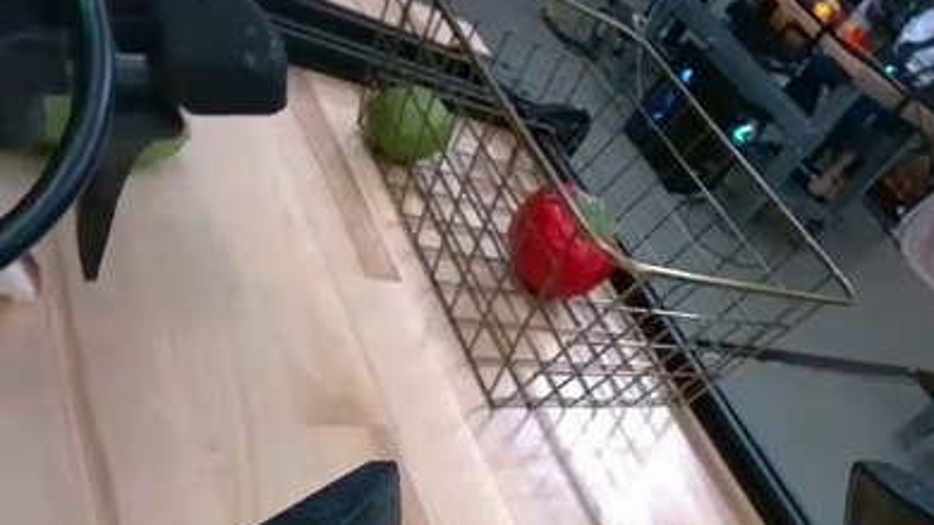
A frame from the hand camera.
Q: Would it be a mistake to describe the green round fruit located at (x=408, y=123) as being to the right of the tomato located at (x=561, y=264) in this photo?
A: yes
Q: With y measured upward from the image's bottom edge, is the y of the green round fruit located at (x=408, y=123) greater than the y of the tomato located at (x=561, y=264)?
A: yes
